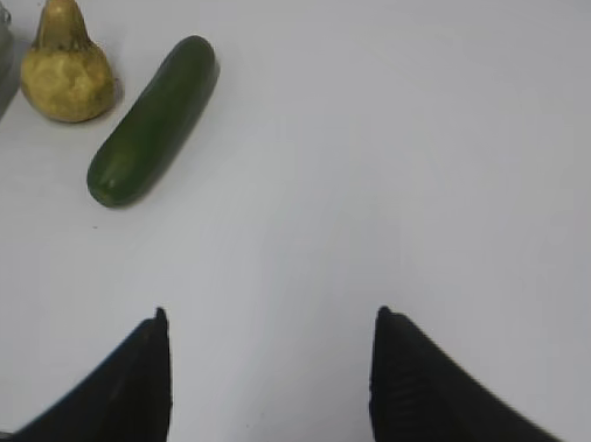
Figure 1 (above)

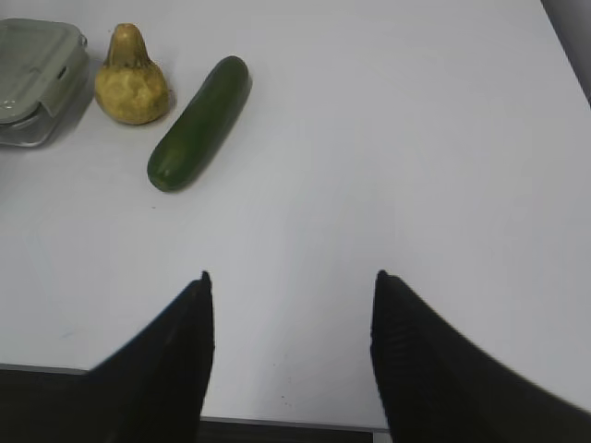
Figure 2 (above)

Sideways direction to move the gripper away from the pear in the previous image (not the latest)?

Right.

